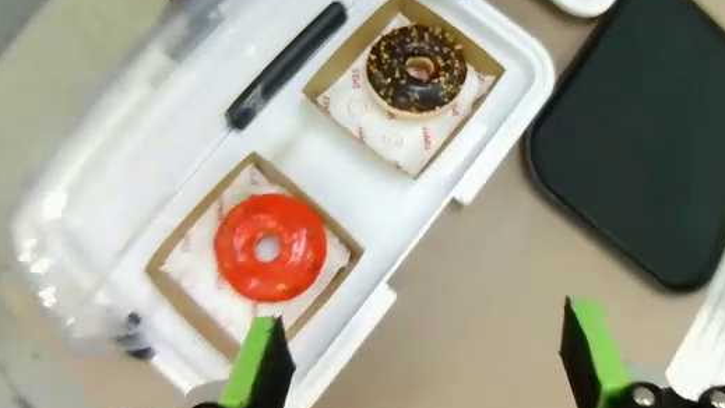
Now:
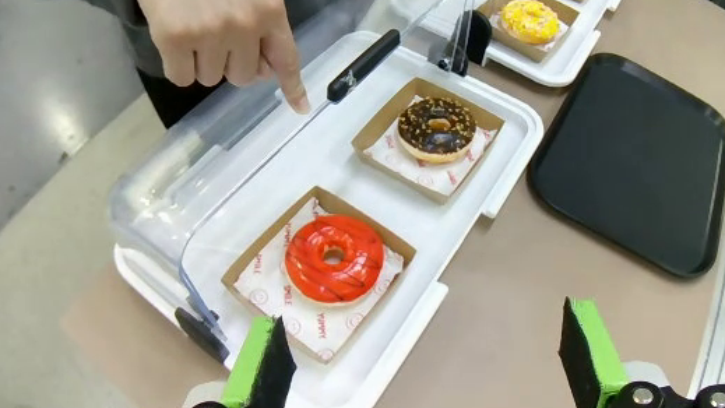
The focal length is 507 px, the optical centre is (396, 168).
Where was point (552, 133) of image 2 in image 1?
[561, 87]
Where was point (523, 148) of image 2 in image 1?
[522, 107]
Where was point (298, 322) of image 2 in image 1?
[229, 313]
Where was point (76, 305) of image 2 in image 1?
[12, 271]
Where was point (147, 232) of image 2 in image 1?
[36, 289]
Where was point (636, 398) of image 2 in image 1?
on the gripper
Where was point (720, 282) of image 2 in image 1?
hidden
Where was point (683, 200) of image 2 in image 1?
[701, 192]
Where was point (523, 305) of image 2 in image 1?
[483, 311]
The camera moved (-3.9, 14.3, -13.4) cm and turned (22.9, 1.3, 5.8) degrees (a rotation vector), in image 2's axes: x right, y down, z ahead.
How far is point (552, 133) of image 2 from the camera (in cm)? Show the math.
Same point in image 1: (561, 87)
Lens distortion: too large to triangulate
Depth by eye ≈ 63.4 cm
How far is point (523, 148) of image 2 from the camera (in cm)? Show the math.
Same point in image 1: (522, 107)
Lens distortion: small
Corrected for the turn = (522, 107) rotated by (-22.9, -1.3, -5.8) degrees = (517, 301)
Shift in y = 301 − 148 = 153 px
Pixels from centre = 301 − 168 = 133 px
Depth = (focal length × move down − pixels from centre × move ahead) / shift = (507 × 14.3 − 133 × (-13.4)) / 153 = (7250.1 − (-1782.2)) / 153 = 9032.3 / 153 = 59.0 cm
